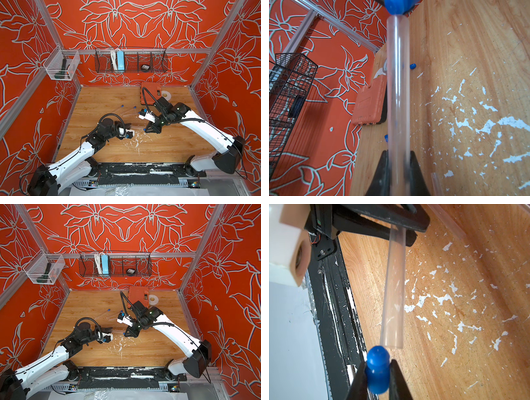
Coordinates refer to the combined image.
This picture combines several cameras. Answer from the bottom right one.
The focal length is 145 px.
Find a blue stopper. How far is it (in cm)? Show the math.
Location: (378, 371)
Edges: (365, 370), (389, 370)
Apparent size = 389 − 365 = 24 px
Physical size ≈ 1.4 cm
Distance = focal length × physical size ÷ apparent size = 145 × 1.4 ÷ 24 = 8.5 cm
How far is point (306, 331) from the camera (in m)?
0.395
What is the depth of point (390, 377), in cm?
8.3
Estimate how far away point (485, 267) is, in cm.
25.8
